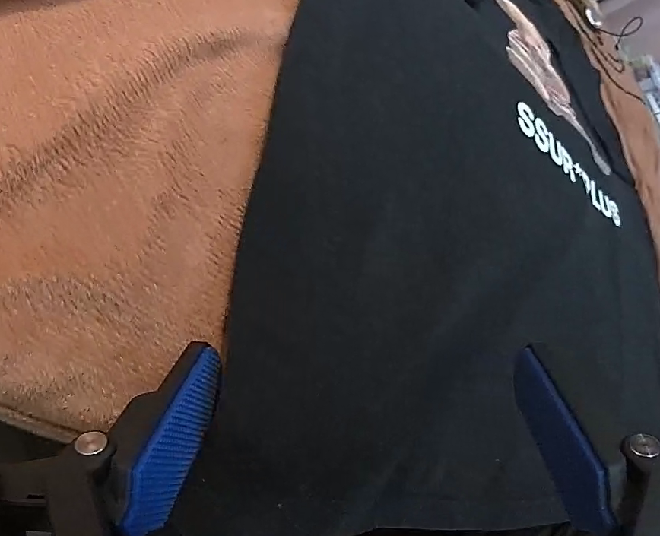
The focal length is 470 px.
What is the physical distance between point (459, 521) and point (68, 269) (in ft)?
0.550

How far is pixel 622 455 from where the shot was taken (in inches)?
2.67

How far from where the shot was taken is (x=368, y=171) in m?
0.182

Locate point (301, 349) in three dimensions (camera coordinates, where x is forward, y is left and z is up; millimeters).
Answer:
(139, 9, -24)

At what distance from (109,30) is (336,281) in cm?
11.1

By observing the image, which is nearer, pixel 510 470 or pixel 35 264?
pixel 35 264

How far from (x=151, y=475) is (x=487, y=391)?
15.9cm

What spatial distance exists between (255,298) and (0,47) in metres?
0.105

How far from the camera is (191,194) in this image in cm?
13.0

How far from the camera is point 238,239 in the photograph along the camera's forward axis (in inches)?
5.39

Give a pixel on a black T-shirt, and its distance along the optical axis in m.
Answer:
[422,265], 0.187 m

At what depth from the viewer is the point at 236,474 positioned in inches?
4.61

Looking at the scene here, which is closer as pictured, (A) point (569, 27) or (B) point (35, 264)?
(B) point (35, 264)

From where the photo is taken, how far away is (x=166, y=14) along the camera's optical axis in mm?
138

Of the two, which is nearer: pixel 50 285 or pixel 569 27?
pixel 50 285

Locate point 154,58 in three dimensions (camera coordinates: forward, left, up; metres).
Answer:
(0.131, 0.057, 0.065)

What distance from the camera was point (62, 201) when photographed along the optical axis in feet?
0.337

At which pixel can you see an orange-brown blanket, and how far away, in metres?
[19,37], 0.100 metres

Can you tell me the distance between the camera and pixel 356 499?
140 millimetres
